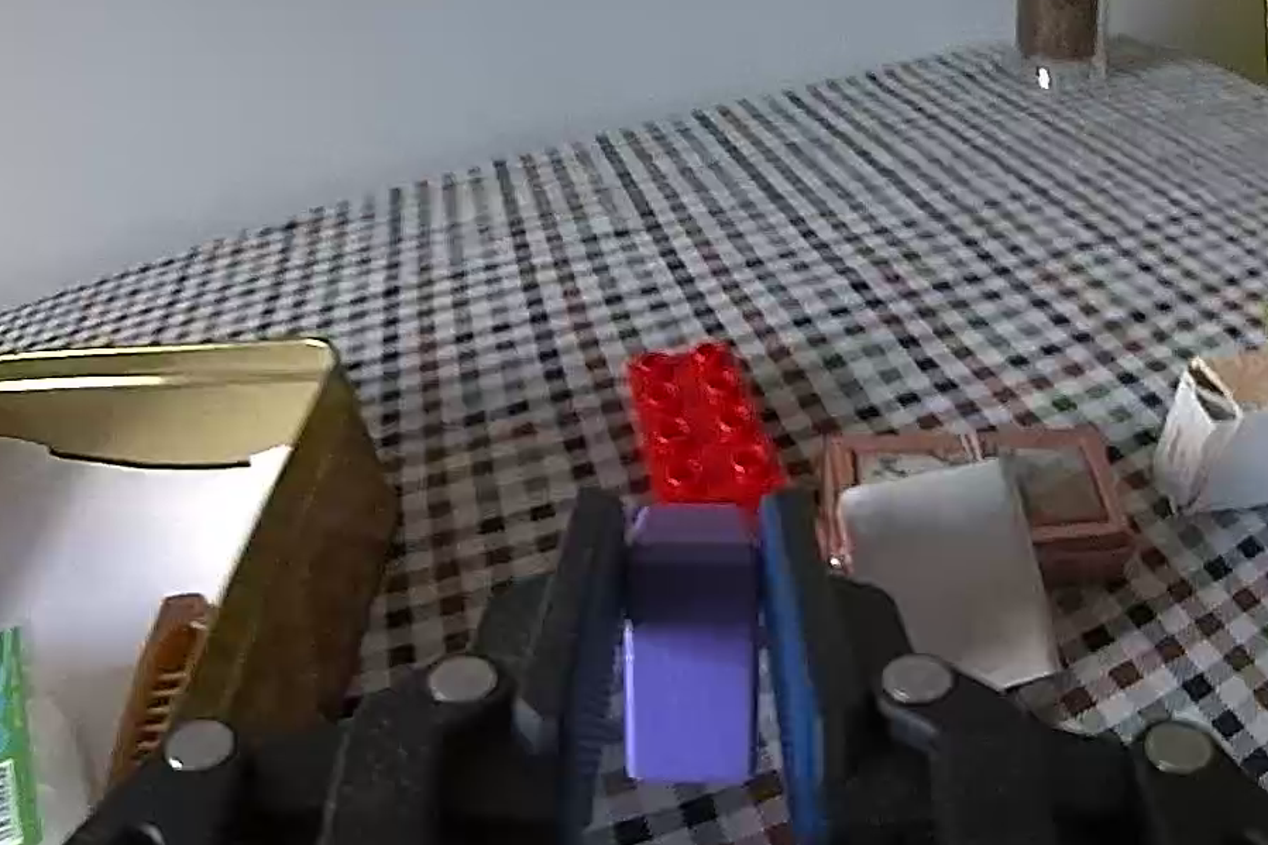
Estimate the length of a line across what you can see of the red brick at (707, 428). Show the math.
True size ≈ 3.3 cm
Edges: (636, 448), (761, 413)
Size in the image = sqrt((761 - 636)^2 + (448 - 413)^2) = 130 px
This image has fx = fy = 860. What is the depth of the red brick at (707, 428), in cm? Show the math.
Depth = focal length * true size / size in the image = 860 * 3.3 / 130 = 21.8 cm
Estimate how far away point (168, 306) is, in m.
0.353
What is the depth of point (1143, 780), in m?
0.059
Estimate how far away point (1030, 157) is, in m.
0.385
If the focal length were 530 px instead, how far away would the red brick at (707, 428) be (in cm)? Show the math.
Depth = focal length * true size / size in the image = 530 * 3.3 / 130 = 13.5 cm
